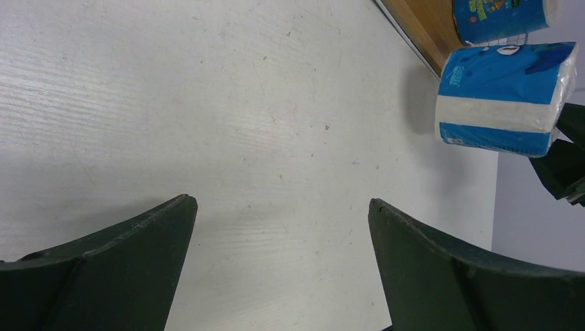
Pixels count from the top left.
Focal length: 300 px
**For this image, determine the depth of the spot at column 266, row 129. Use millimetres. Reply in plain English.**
Seen from the camera, the spot at column 266, row 129 lies at a depth of 228 mm.

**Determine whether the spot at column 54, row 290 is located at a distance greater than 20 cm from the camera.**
no

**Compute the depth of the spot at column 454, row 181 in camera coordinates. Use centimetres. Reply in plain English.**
Measured from the camera, the spot at column 454, row 181 is 48.9 cm away.

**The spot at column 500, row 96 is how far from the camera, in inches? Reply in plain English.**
The spot at column 500, row 96 has a depth from the camera of 10.9 in.

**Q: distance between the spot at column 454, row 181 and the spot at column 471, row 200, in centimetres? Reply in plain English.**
Taking depth into account, the spot at column 454, row 181 and the spot at column 471, row 200 are 9.6 cm apart.

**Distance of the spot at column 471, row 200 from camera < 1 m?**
yes

